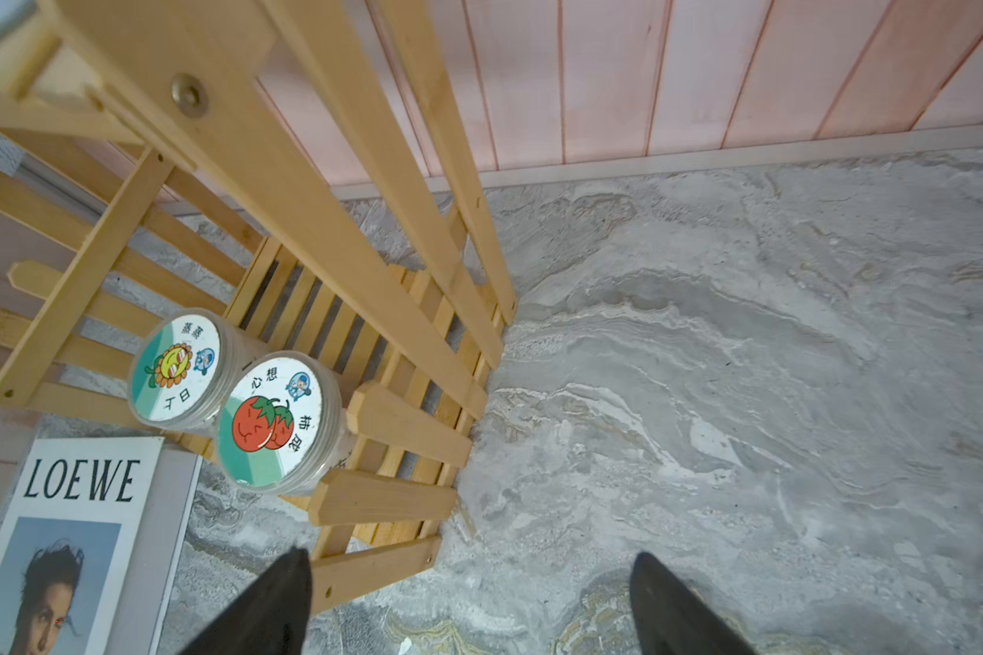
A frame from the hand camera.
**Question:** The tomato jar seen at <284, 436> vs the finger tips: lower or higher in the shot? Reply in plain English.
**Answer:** In the shot, the tomato jar seen at <284, 436> appears higher than the finger tips.

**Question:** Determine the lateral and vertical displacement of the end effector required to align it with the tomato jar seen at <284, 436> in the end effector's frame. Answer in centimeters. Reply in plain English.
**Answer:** To center the tomato jar seen at <284, 436> on the tool axis, the gripper moves 11.1 centimeters to the left and 6.3 centimeters down.

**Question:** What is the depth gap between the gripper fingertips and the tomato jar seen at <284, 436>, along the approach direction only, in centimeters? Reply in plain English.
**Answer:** Counting only the direction the gripper points, the tomato jar seen at <284, 436> is ahead of the jaw tips by 12.6 centimeters.

